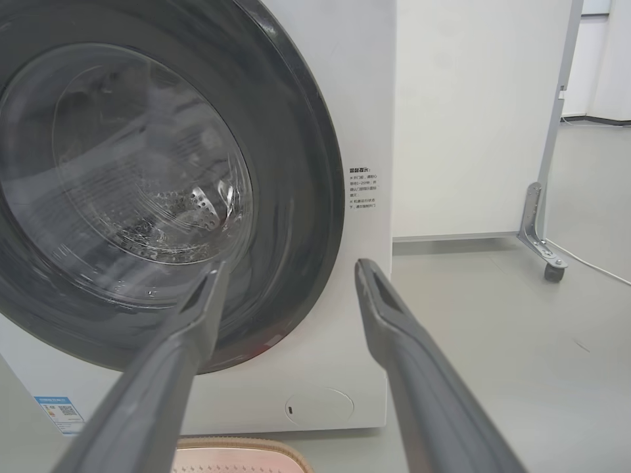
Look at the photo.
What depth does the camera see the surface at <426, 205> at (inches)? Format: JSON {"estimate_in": 40.6}
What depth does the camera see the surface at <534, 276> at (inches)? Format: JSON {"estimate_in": 38.5}
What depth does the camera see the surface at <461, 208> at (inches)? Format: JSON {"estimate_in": 40.6}
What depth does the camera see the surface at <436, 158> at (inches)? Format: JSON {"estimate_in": 38.3}
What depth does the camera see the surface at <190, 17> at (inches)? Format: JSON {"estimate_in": 10.9}
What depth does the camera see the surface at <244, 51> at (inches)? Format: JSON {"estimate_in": 11.4}
